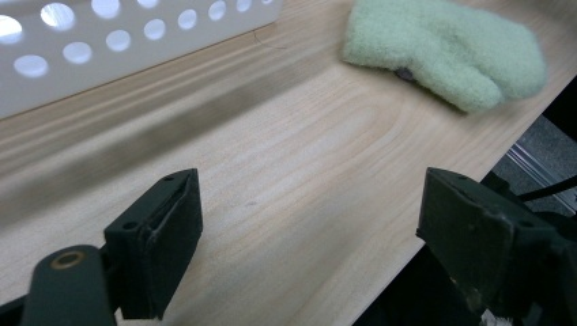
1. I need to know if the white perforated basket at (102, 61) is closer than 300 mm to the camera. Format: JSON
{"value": true}
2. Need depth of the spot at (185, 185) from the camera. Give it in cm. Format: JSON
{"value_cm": 8.3}
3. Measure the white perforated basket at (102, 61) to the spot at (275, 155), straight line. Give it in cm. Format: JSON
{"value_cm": 7.9}
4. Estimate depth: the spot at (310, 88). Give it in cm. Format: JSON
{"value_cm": 15.4}
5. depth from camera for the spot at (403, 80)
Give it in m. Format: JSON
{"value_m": 0.173}
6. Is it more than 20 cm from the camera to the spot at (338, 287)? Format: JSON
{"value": false}
